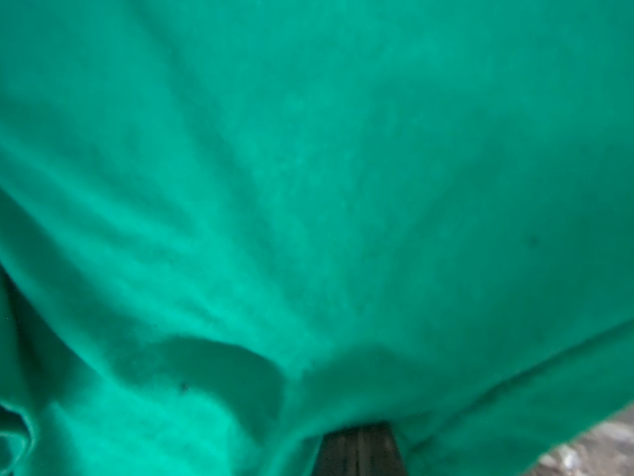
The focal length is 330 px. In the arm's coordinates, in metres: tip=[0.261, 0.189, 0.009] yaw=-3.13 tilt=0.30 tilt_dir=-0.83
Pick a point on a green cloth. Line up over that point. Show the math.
Green cloth: at (294, 184)
Spot straight below the gripper: (359, 418)
Gap right in the picture ≈ -0.016 m
Gap up in the picture ≈ 0.061 m
Picture right, in the arm's axes = (cos(yaw), sin(yaw)) = (cos(-3.13), sin(-3.13)) = (-1.000, -0.012)
Picture up, in the arm's axes = (-sin(yaw), cos(yaw)) = (0.012, -1.000)
Move = gap right × picture right + gap up × picture up = -0.016 × (-1.000, -0.012) + 0.061 × (0.012, -1.000) = (0.017, -0.061) m
Target = tip + move = (0.261, 0.189) + (0.017, -0.061) = (0.278, 0.128) m
Distance to move = √(0.017² + (-0.061)²) = 0.063 m
Lined up already (within 0.02 m)? 0.063 ≥ 0.02, so no
